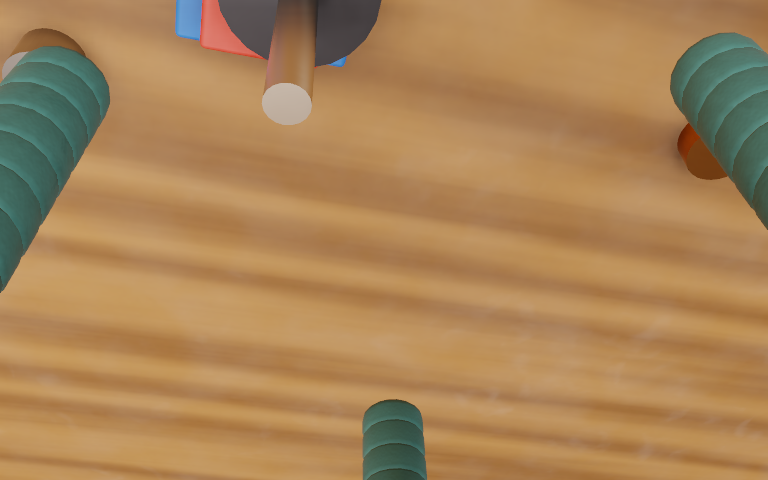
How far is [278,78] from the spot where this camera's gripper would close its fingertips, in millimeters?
60

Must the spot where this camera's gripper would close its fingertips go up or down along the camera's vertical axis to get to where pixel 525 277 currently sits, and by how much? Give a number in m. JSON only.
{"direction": "down", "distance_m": 0.024}

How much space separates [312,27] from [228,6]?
1.52 inches

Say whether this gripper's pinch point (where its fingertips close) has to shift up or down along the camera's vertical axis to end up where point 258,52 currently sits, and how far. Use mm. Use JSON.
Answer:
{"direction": "up", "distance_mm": 56}

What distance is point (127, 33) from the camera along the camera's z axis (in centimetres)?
27.5

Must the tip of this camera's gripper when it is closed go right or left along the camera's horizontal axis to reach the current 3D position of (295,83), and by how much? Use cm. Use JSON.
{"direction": "left", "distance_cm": 2.2}

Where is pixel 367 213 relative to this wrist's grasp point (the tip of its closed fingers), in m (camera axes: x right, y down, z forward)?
(-0.009, -0.009, 0.214)

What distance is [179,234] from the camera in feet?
1.15

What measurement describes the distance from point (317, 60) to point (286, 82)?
6.6cm

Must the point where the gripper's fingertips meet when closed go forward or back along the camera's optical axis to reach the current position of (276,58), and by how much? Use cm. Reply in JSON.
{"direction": "forward", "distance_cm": 4.9}

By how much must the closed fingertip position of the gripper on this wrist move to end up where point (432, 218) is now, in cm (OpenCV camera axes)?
(2.2, -0.7, 21.8)

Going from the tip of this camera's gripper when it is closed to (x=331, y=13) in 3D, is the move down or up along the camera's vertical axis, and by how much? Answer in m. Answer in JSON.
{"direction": "up", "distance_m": 0.066}

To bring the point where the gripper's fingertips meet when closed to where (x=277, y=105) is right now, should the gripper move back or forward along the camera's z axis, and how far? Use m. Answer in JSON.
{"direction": "forward", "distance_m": 0.043}

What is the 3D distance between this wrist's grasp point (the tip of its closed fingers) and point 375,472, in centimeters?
5.7

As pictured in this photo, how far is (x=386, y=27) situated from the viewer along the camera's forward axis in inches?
10.93

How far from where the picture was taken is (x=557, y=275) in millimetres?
379

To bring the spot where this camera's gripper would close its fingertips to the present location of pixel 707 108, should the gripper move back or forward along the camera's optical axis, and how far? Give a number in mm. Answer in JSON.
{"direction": "back", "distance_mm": 31}

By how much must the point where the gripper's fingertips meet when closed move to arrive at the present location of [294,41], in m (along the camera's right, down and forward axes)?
(-0.024, -0.047, 0.053)

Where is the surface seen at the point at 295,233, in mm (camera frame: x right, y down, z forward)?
(-44, -3, 351)
